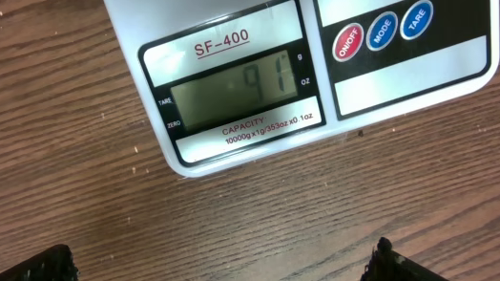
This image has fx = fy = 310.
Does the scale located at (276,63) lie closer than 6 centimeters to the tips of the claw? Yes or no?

No

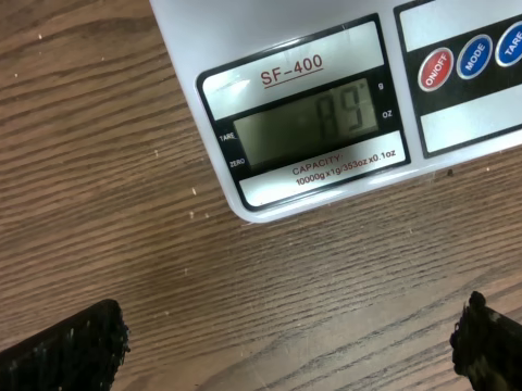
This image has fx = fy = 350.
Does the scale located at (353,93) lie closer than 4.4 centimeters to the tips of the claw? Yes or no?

No

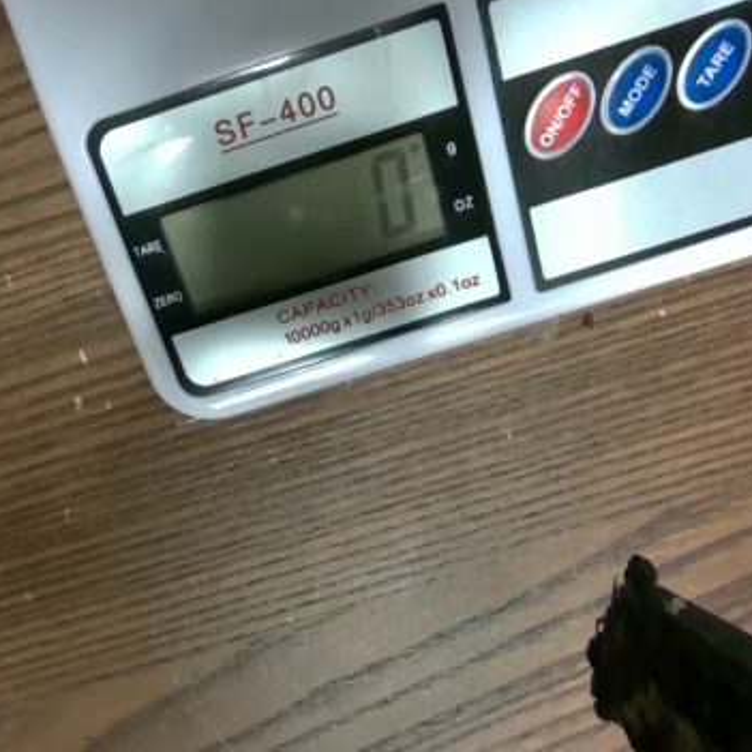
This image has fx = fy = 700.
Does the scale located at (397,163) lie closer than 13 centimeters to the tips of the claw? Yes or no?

Yes

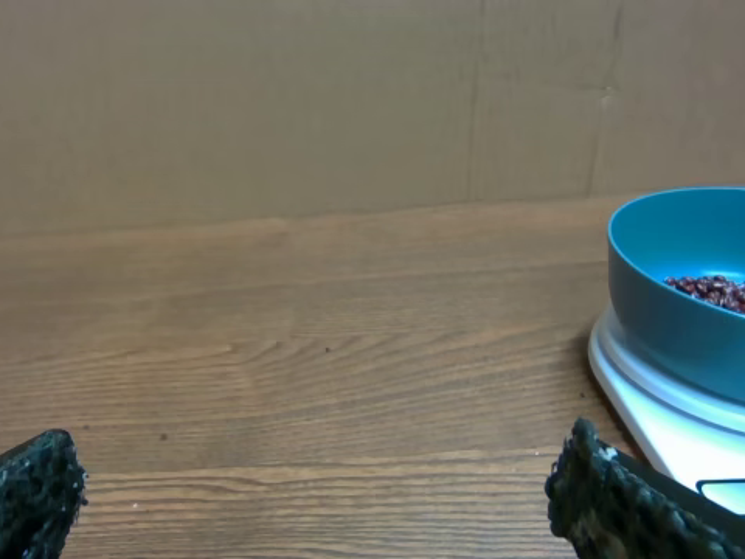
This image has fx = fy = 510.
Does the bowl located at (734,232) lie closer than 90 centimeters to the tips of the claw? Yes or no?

Yes

